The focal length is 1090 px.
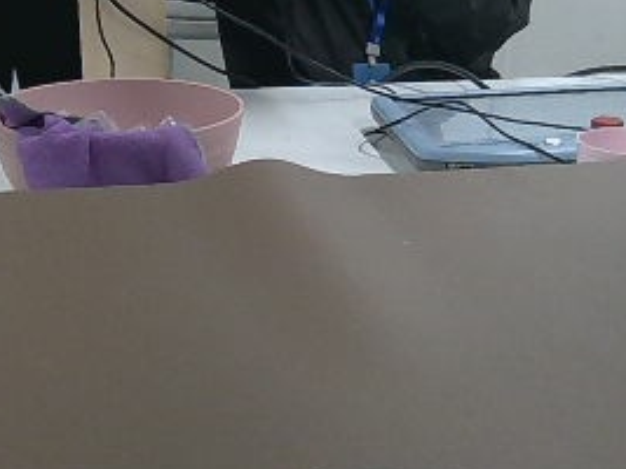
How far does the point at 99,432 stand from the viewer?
0.373m

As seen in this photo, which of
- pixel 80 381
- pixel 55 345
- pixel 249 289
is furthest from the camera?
pixel 249 289

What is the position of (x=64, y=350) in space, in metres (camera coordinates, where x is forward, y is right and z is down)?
(0.429, -0.098, 0.046)

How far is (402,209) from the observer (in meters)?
0.594

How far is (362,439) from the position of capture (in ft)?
1.221

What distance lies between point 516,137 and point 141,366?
663 mm

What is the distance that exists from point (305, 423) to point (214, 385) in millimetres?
43

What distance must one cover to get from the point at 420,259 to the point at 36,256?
0.605 ft

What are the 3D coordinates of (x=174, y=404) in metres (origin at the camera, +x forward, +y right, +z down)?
(0.391, -0.050, 0.061)

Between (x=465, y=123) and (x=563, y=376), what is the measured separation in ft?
2.175

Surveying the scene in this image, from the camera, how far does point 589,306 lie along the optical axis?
479 millimetres

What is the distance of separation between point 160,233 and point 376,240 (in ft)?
0.359

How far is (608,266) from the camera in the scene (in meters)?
0.523

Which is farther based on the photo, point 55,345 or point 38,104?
point 38,104

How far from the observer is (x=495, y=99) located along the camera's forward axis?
1.151 metres

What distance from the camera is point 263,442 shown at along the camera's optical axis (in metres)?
0.369

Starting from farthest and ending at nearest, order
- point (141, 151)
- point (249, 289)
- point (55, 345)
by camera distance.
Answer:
point (141, 151) → point (249, 289) → point (55, 345)

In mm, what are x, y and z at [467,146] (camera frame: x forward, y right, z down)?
(986, 139, -79)

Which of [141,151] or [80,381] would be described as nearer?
[80,381]

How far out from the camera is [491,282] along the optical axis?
0.502m

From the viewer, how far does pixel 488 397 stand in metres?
0.402

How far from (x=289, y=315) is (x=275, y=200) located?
5.64 inches
